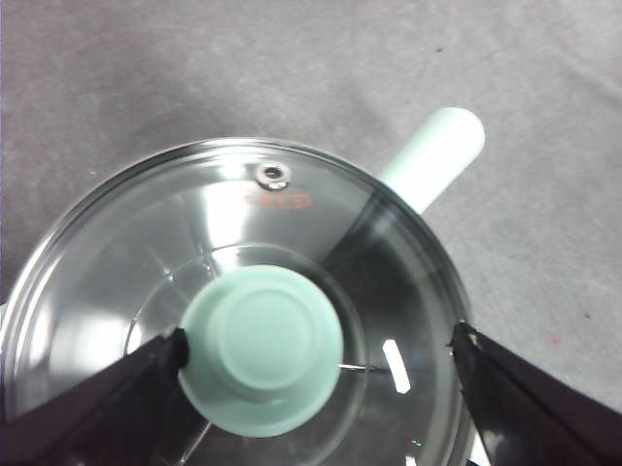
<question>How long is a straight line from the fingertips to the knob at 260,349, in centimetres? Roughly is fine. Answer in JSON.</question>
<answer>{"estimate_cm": 2}</answer>
